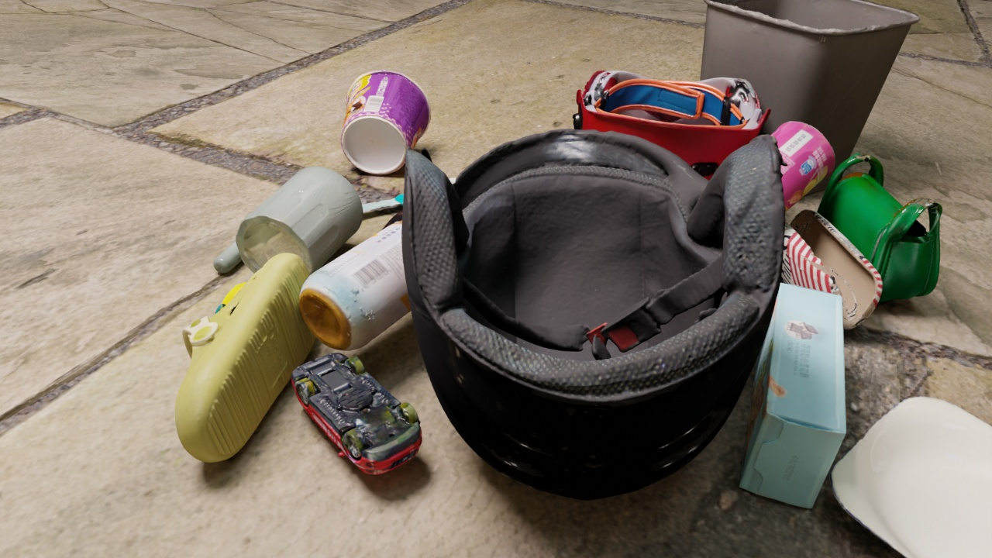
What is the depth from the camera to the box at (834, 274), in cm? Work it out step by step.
Edges: (784, 233), (877, 305)
Actual size parallel to the image plane ≈ 11.4 cm
Size in the image = √((877 - 784)² + (305 - 233)²) = 118 px
Focal length ≈ 710 px
Depth = focal length · actual size / size in the image = 710 · 11.4 / 118 = 68.6 cm
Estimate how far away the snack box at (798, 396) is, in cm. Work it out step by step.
Edges: (817, 291), (786, 503)
Actual size parallel to the image plane ≈ 16.1 cm
Size in the image = √((817 - 786)² + (503 - 291)²) = 214 px
Depth = focal length · actual size / size in the image = 710 · 16.1 / 214 = 53.4 cm
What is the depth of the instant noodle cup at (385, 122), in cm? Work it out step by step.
Edges: (385, 70), (385, 175)
Actual size parallel to the image plane ≈ 13.1 cm
Size in the image = 175 - 70 = 105 px
Depth = focal length · actual size / size in the image = 710 · 13.1 / 105 = 88.6 cm
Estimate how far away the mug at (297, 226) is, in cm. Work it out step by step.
Edges: (222, 274), (339, 173)
Actual size parallel to the image plane ≈ 15.1 cm
Size in the image = √((339 - 222)² + (274 - 173)²) = 155 px
Depth = focal length · actual size / size in the image = 710 · 15.1 / 155 = 69.2 cm
